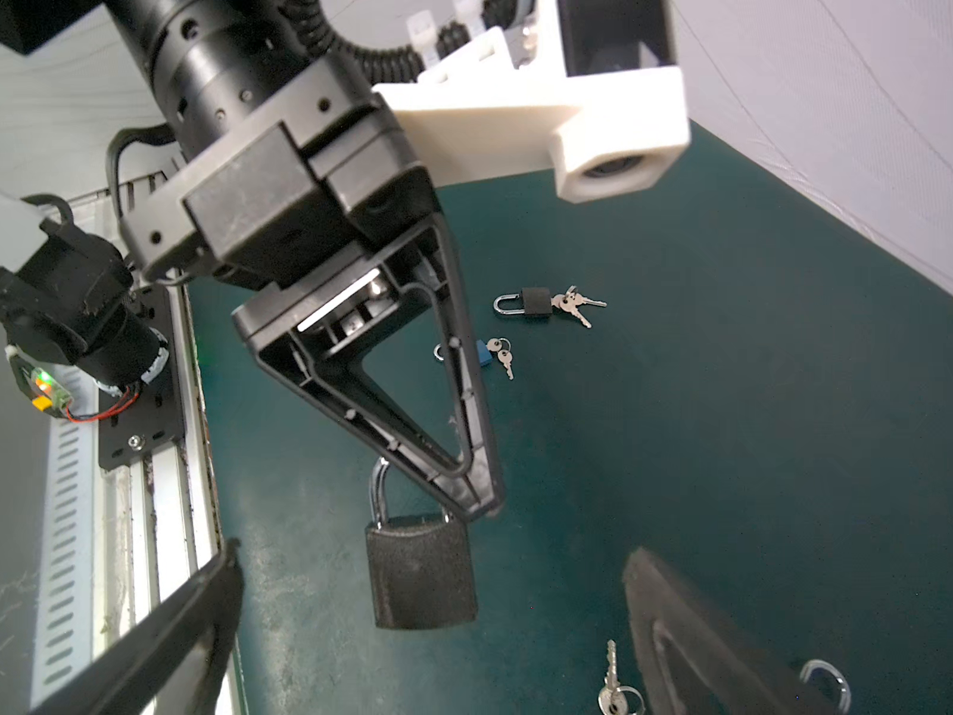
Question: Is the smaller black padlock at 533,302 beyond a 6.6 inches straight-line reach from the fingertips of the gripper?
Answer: yes

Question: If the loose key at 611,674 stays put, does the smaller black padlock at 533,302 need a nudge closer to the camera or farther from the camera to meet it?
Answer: closer

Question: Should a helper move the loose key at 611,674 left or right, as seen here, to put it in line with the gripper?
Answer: left

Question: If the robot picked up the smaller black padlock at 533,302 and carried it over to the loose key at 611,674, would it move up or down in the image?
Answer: down

